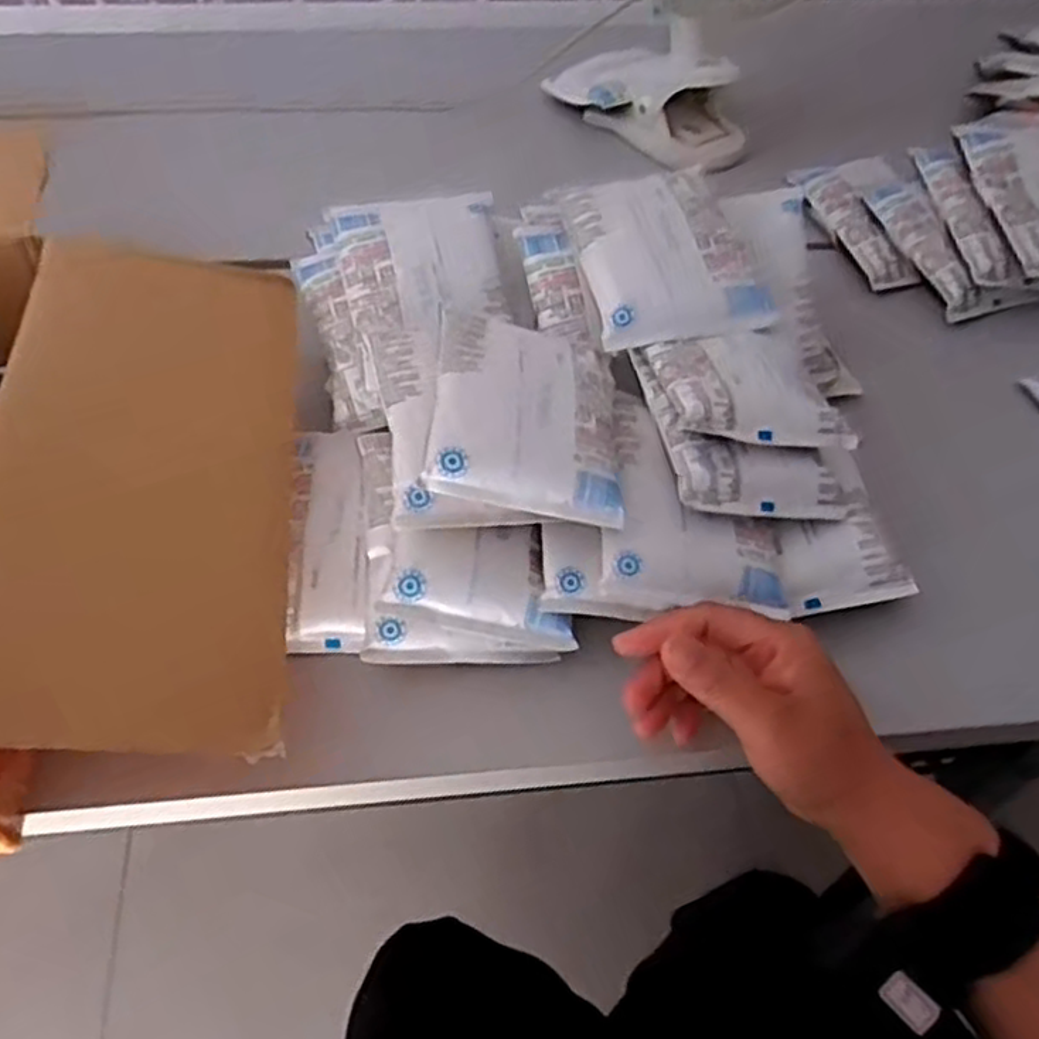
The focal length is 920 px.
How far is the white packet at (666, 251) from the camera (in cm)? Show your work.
Edge pixels: (557, 195), (775, 319)
Real size ≈ 14.2 cm
Apparent size = √((775 − 557)² + (319 − 195)²) = 251 px
Distance = focal length × real size ÷ apparent size = 920 × 14.2 ÷ 251 = 52.0 cm
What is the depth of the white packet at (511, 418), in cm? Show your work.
Edge pixels: (448, 309), (622, 527)
Real size ≈ 14.0 cm
Apparent size = √((622 − 448)² + (527 − 309)²) = 279 px
Distance = focal length × real size ÷ apparent size = 920 × 14.0 ÷ 279 = 46.2 cm
